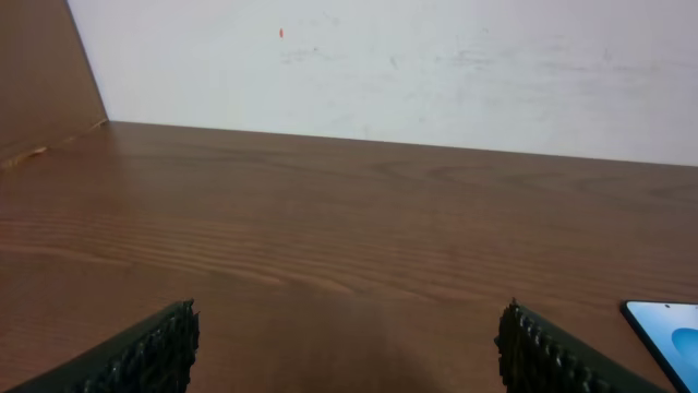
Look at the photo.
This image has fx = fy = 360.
What's the camera's distance to the phone? In m, please.
It's about 0.292 m away.
How far sideways must you move the gripper to be aligned with the phone? In m, please.
0.259 m right, roughly.
wrist cam: the phone above or below the jaws' center line, how far
In m, please.
About 0.149 m down.
